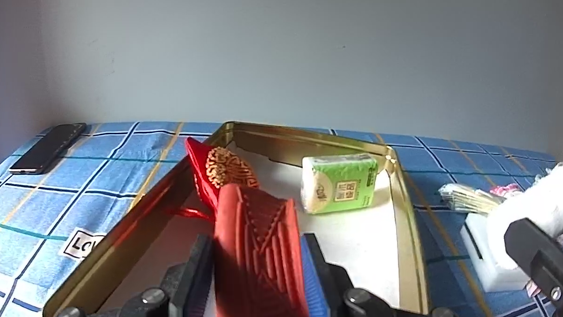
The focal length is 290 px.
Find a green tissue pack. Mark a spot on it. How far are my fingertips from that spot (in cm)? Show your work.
Where the fingertips would meet: at (255, 244), depth ≈ 13.1 cm
Green tissue pack: at (335, 182), depth ≈ 24.1 cm
Forward = object depth - fingertip depth = 24.1 - 13.1 = 11.0 cm
Right of the fingertips ≈ 6.9 cm
Down from the fingertips ≈ -2.4 cm
Distance = √(forward² + right² + down²) = √(11.0² + 6.9² + (-2.4)²) = 13.2 cm
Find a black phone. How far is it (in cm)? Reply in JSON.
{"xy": [57, 140], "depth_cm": 38.0}
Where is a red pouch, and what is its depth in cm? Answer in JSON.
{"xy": [260, 294], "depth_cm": 10.2}
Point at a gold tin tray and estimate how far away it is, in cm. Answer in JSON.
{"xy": [114, 255], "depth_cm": 17.0}
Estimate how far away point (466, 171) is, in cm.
34.3
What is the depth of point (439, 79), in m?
0.393
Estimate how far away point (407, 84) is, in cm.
40.4
